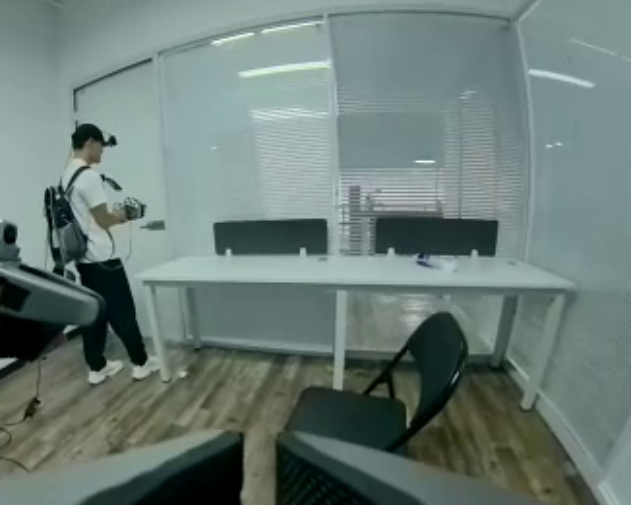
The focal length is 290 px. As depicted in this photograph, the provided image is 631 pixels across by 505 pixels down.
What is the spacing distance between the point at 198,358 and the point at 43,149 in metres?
2.252

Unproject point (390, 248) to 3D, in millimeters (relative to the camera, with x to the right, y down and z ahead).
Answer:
(475, -29, 1883)

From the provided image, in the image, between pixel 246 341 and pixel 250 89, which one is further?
pixel 246 341

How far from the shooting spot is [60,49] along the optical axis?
183.0 cm

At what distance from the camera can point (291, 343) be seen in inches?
83.03

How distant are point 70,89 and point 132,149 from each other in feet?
3.151

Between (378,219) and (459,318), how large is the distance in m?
0.904

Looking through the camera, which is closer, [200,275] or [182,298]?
[200,275]

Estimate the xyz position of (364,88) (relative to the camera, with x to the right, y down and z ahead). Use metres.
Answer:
(0.333, -1.036, 1.779)

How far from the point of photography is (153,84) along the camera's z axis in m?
1.856

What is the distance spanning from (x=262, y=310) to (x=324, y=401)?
118.3cm

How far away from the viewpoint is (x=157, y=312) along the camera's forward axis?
1.567m

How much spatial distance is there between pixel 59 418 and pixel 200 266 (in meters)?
1.304

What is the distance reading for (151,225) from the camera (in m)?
2.061

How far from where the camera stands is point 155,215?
6.718ft

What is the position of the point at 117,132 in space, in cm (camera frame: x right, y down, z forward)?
(-155.0, -103.4, 197.2)

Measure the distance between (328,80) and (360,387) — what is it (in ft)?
6.375

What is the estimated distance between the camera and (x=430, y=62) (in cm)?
170.7

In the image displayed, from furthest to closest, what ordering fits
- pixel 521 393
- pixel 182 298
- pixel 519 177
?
pixel 182 298 > pixel 519 177 > pixel 521 393

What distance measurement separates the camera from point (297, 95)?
1.825 meters

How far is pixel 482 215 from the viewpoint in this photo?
1.820 metres

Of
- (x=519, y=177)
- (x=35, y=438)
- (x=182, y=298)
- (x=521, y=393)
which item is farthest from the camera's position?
(x=182, y=298)

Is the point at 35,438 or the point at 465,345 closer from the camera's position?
the point at 465,345
